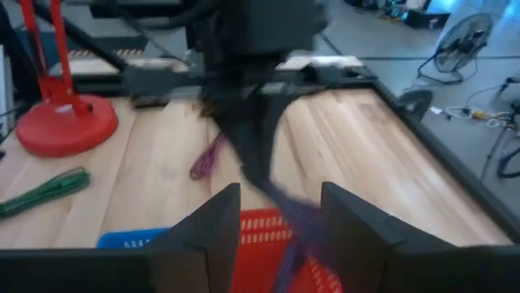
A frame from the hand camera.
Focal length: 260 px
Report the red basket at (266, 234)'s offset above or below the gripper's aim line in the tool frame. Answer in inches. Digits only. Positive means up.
-5.9

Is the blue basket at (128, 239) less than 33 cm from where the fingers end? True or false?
true

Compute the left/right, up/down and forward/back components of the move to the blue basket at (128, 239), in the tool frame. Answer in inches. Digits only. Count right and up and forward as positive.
(-5.6, -4.9, 4.7)

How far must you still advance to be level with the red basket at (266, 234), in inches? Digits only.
6.3

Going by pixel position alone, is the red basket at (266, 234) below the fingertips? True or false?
true

